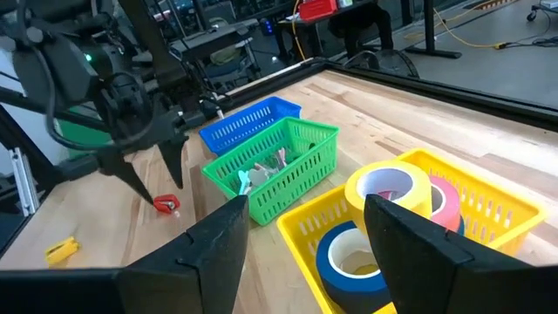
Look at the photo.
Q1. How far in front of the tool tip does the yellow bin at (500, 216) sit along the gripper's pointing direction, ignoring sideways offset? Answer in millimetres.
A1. Roughly 78 mm.

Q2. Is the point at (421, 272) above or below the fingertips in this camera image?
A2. In the camera image, the point at (421, 272) is below the fingertips.

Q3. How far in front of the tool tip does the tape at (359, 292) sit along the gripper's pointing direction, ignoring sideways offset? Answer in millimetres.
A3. Roughly 37 mm.

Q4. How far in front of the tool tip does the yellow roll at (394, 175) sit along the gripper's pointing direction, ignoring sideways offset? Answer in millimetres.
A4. Roughly 108 mm.

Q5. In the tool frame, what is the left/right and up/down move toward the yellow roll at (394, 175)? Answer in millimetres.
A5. In gripper coordinates, pointing the fingers straight at the yellow roll at (394, 175) calls for a shift of 76 mm to the right and 36 mm down.

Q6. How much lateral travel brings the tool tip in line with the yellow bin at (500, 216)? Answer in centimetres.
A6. 14.5 cm to the right, roughly.

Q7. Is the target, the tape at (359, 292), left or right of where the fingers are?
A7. Right, judging by the image.

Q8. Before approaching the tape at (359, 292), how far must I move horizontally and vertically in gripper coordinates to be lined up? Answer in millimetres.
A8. The in-plane displacement from the gripper axis to the tape at (359, 292) amounts to 36 mm to the right and 83 mm down.

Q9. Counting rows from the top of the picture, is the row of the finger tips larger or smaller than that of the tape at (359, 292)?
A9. The row number is smaller for the finger tips.

